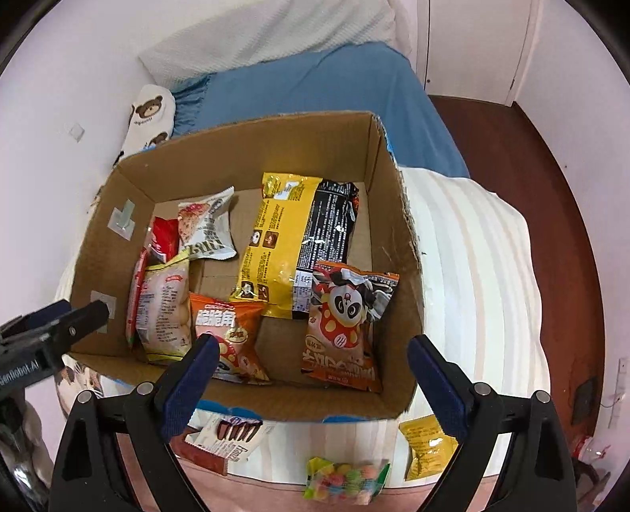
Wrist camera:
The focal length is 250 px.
**Question:** please estimate depth for the point at <115, 297>
**Answer:** The distance between the camera and the point at <115, 297> comes out to 0.237 m.

**Question:** Which is further into the scene, the point at <232, 284> or the point at <122, 369>?
**Answer:** Of the pair the point at <232, 284> and the point at <122, 369>, the one farther out is the point at <232, 284>.

**Question:** How far away does the point at <332, 303> sit from the point where this was shot?
**Answer:** From the viewpoint of this photo, the point at <332, 303> is 0.198 m away.

**Question:** Of the point at <203, 354> and the point at <321, 86>, which one is farther from the camera?
**Answer:** In terms of distance to the camera, between the point at <321, 86> and the point at <203, 354> the larger belongs to the point at <321, 86>.

**Question:** How far does the camera sit from the point at <368, 289>?
**Answer:** The point at <368, 289> is at a depth of 0.180 m.

**Question:** Length of the straight line joining the point at <232, 284> and the point at <368, 289>?
**Answer:** The distance separating the point at <232, 284> and the point at <368, 289> is roughly 0.156 m.

